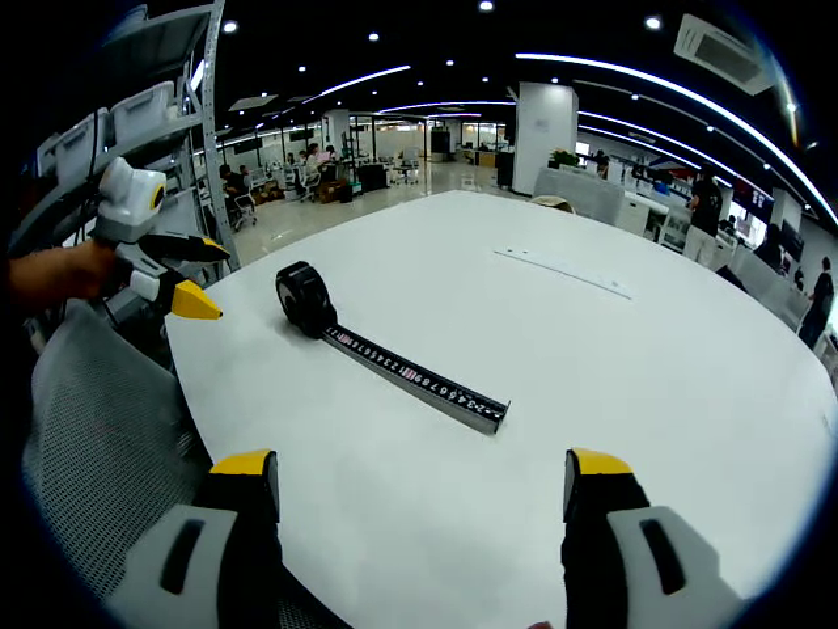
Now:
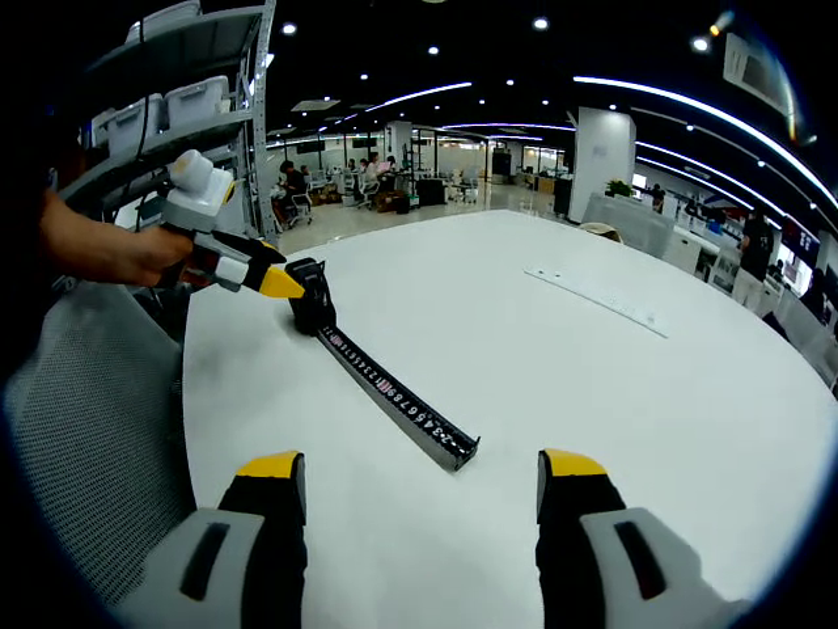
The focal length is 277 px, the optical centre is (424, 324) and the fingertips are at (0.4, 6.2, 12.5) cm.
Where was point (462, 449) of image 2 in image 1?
[497, 414]
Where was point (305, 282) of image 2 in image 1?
[304, 286]
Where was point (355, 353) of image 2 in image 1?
[369, 348]
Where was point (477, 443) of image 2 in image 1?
[507, 407]
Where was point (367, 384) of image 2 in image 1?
[391, 375]
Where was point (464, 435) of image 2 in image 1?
[495, 402]
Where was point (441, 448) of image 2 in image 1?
[479, 417]
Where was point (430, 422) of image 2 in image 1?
[462, 397]
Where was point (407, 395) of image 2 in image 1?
[434, 378]
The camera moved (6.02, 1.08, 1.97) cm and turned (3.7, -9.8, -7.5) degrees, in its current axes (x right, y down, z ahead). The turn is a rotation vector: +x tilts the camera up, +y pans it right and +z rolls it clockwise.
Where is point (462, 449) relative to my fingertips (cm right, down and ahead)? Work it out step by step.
Match in image 1: (497, 414)
Lens distortion: small
Corrected for the turn = (497, 414) rotated by (-3.7, 9.8, 7.5) degrees = (538, 453)
Parallax in x = 538 − 462 = 76 px
Pixels from centre = 538 − 424 = 114 px
Depth = (focal length × move right − pixels from centre × move ahead) ÷ parallax = (277 × 6.02 − 114 × 1.97) ÷ 76 = (1667.54 − 224.58) ÷ 76 = 1442.96 ÷ 76 = 19.0 cm
Right of the camera ≈ 2.9 cm
Down from the camera ≈ 9.2 cm
From the fingertips = (right, down, depth) − fingertips = (2.9, 9.2, 19.0) − (0.4, 6.2, 12.5) = (2.5, 3.0, 6.5) cm
Between the fingers? no
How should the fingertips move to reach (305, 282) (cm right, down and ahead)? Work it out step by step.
Match in image 1: (304, 286)
Lens distortion: small
Corrected for the turn = (304, 286) rotated by (-3.7, 9.8, 7.5) degrees = (362, 294)
Parallax in x = 362 − 305 = 57 px
Pixels from centre = 362 − 424 = -62 px
Depth = (focal length × move right − pixels from centre × move ahead) ÷ parallax = (277 × 6.02 − (-62) × 1.97) ÷ 57 = (1667.54 − (-122.14)) ÷ 57 = 1789.68 ÷ 57 = 31.4 cm
Right of the camera ≈ -14.4 cm
Down from the camera ≈ -5.1 cm
From the fingertips = (right, down, depth) − fingertips = (-14.4, -5.1, 31.4) − (0.4, 6.2, 12.5) = (-14.8, -11.3, 18.9) cm
Between the fingers? no
